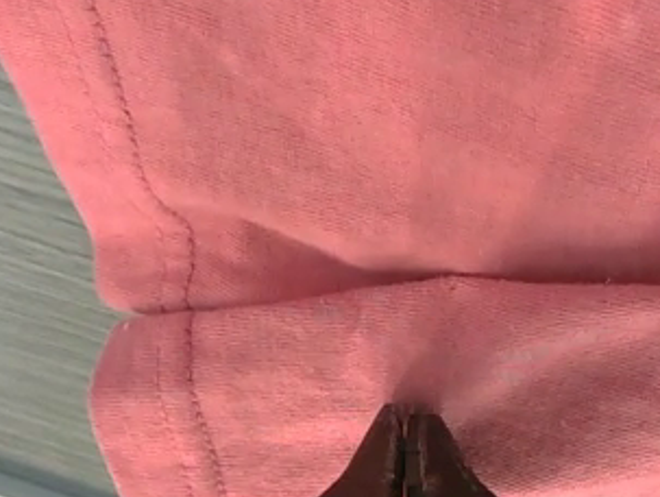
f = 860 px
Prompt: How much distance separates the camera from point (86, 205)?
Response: Around 15.6cm

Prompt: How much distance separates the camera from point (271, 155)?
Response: Around 13.1cm

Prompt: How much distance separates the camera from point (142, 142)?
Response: Around 13.8cm

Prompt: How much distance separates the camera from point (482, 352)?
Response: Around 13.7cm

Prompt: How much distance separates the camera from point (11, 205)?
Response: Around 17.0cm

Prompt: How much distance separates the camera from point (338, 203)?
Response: Around 13.4cm

